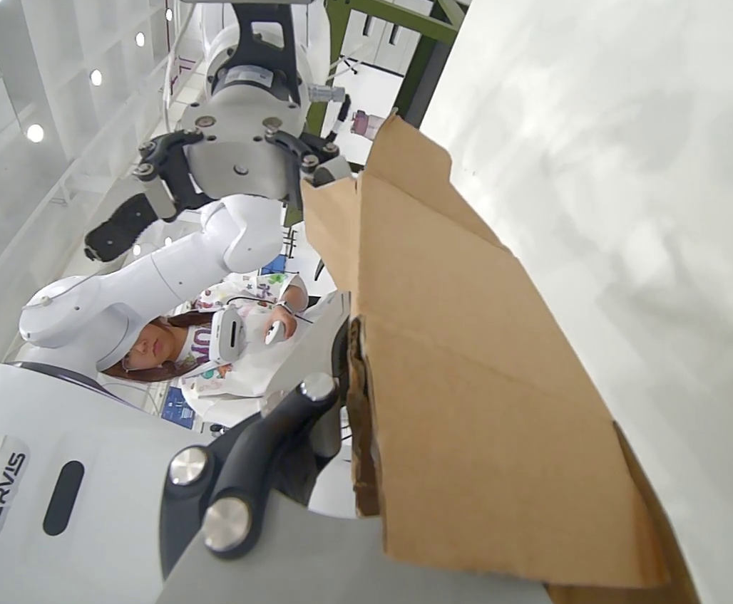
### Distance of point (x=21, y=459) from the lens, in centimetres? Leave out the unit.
30.9

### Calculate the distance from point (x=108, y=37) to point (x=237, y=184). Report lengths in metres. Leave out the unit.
6.965

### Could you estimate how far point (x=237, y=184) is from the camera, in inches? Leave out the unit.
8.0

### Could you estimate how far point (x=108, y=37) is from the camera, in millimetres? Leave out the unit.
4557

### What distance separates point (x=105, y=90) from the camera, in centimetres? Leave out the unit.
488.5

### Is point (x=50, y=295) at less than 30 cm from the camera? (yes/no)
No.

